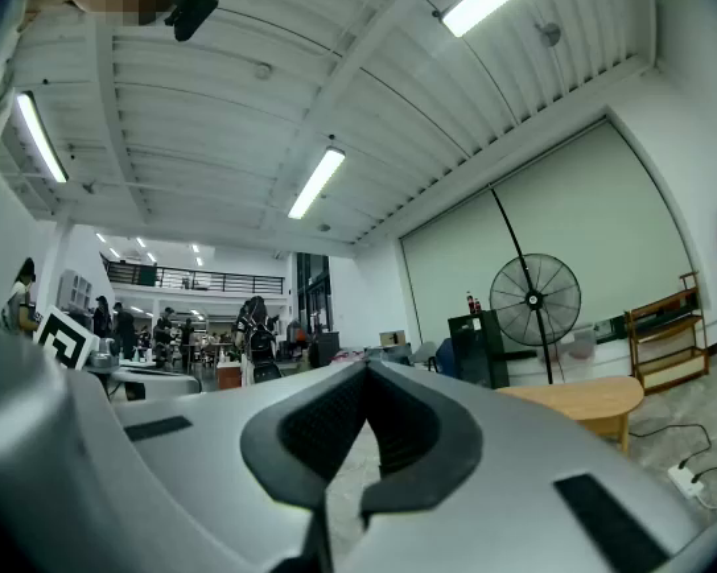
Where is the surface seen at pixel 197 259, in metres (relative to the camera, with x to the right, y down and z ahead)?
(-4.768, -0.700, 4.992)

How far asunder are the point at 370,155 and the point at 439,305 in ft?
7.39

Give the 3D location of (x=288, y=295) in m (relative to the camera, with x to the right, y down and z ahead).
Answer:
(-2.066, 0.270, 5.753)

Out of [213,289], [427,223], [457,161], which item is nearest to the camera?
[457,161]

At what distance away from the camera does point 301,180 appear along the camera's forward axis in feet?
7.25

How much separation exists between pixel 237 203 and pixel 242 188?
348mm

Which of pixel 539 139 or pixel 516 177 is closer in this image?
pixel 539 139

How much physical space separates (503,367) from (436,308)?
1328 mm

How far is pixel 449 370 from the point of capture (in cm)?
216.4

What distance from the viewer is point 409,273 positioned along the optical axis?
331.0 cm

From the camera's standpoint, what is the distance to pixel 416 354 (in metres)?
2.76

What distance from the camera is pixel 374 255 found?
12.342 feet

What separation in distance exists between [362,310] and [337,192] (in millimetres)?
2345

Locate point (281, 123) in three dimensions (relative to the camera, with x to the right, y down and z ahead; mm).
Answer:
(-742, -1496, 1448)

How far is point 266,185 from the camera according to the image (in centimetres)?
219.1

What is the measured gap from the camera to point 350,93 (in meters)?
1.25

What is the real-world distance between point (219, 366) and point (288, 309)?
12.062ft

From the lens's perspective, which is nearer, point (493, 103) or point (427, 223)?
point (493, 103)

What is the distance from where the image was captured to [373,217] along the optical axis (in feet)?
10.80

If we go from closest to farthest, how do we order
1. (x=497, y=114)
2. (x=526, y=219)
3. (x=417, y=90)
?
(x=417, y=90), (x=497, y=114), (x=526, y=219)

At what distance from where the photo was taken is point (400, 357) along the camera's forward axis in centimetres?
275.9

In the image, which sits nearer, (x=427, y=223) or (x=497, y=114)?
(x=497, y=114)

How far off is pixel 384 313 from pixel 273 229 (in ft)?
7.89
